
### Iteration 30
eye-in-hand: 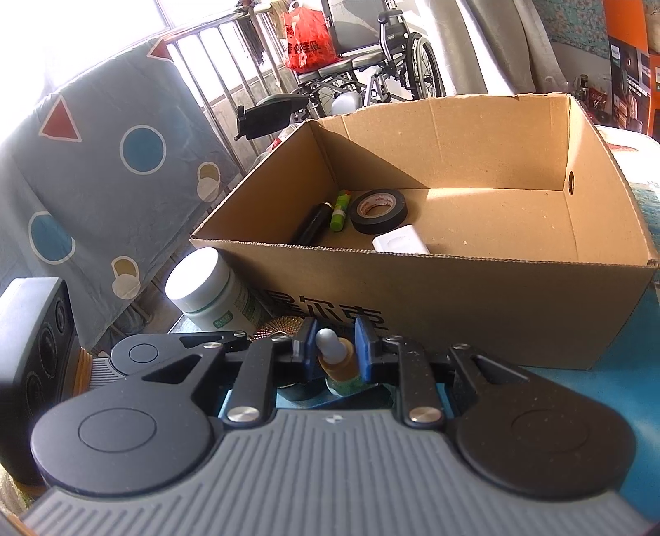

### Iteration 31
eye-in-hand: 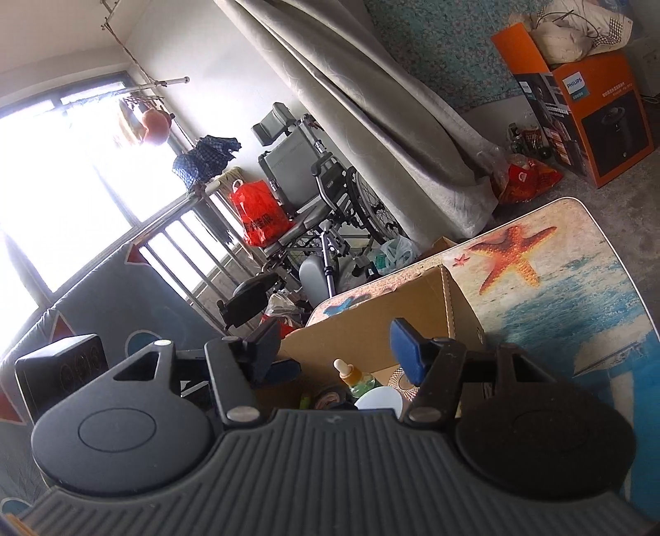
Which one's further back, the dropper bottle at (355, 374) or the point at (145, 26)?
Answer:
point at (145, 26)
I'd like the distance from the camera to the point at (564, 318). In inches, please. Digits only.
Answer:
10.3
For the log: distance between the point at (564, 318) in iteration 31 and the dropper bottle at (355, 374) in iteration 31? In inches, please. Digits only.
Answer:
9.5
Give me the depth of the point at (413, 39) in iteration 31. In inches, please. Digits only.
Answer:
56.5
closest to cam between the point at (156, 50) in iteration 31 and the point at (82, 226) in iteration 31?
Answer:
point at (82, 226) in iteration 31
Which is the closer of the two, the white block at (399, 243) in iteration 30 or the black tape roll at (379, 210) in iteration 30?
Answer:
white block
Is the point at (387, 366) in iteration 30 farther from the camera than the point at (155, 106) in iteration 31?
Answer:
No.
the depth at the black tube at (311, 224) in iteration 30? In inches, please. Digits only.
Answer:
14.5
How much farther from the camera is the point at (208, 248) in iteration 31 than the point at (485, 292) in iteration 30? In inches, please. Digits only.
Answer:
64.7
